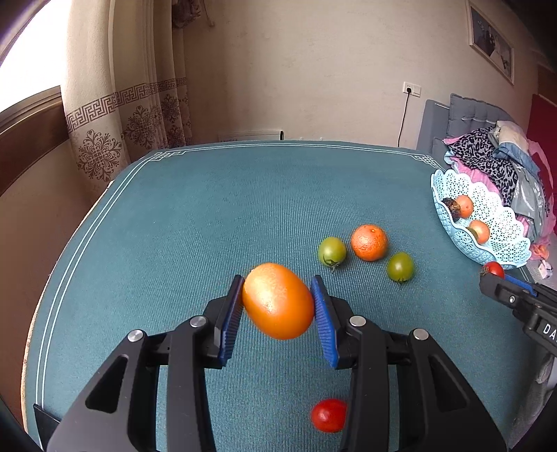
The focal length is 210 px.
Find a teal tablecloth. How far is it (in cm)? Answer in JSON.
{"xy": [208, 208], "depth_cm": 27.4}
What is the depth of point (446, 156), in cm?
114.0
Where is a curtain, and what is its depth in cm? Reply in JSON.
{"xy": [122, 115], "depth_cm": 46.1}
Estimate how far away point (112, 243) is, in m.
0.220
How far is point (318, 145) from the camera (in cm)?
45.4
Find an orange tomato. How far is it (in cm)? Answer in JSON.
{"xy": [278, 301], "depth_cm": 9.8}
